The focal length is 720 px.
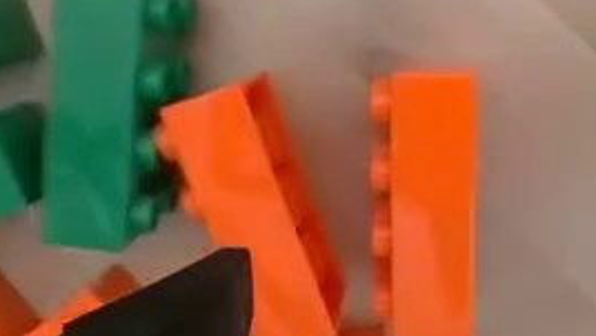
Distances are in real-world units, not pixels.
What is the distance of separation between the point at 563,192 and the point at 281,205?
7.5 centimetres

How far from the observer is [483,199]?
184mm

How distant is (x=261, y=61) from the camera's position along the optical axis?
0.602ft

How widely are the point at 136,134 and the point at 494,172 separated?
88 millimetres

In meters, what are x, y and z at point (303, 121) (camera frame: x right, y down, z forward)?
(0.002, -0.012, 0.186)

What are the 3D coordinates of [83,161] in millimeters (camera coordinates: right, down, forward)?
(-46, -2, 167)

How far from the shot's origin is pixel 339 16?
17.8 cm

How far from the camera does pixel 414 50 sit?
0.177 m

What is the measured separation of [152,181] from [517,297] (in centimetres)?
9.9

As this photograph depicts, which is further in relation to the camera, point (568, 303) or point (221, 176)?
point (568, 303)

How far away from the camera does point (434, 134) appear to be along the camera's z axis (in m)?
0.155

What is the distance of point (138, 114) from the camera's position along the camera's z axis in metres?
0.166

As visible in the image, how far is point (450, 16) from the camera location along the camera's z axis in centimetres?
17.4

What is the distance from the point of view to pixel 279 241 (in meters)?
0.165

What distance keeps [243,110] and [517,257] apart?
0.083 m

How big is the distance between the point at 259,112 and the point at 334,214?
3.9cm

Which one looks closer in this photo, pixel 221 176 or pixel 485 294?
pixel 221 176

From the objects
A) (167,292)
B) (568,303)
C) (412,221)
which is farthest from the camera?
(568,303)

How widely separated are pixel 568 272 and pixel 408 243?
55 millimetres

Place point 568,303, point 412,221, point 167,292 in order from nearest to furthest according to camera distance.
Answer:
point 167,292, point 412,221, point 568,303

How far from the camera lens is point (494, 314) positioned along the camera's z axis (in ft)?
0.626

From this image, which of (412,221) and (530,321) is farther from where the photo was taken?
(530,321)

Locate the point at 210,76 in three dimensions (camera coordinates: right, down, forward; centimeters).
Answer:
(-2.1, -2.3, 18.6)
